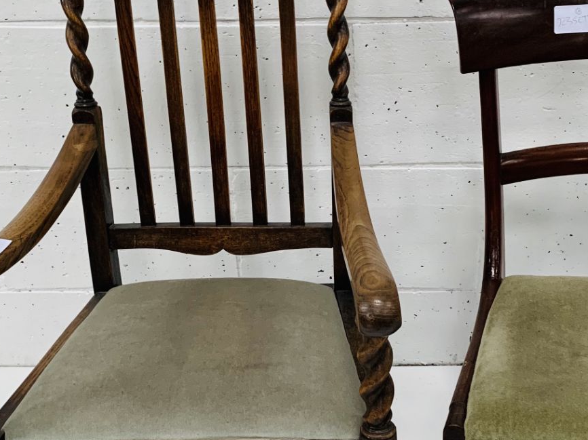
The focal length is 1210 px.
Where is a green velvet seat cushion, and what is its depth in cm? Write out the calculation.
Position in the image: (197, 369)
Endpoints: (31, 387), (349, 353)
Apparent span = √((349 - 31)² + (387 - 353)²) = 320 px
Physical span ≈ 45.0 cm
Distance = focal length × physical span / apparent span = 1210 × 45.0 / 320 = 170.2 cm
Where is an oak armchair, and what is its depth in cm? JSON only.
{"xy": [189, 332], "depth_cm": 180.0}
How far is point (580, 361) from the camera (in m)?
1.705
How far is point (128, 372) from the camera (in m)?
1.706
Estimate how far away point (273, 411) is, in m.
1.635
